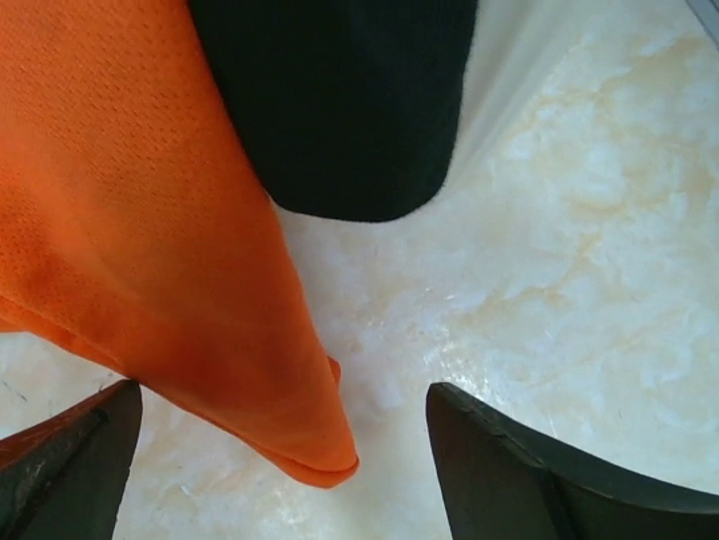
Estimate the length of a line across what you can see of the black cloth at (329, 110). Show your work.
Real size ~ 3.5 cm
Edge pixels: (227, 110), (459, 110)
Size in pixels = 459 - 227 = 232 px
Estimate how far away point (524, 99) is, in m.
0.237
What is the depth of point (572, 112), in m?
0.243
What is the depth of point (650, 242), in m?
0.233
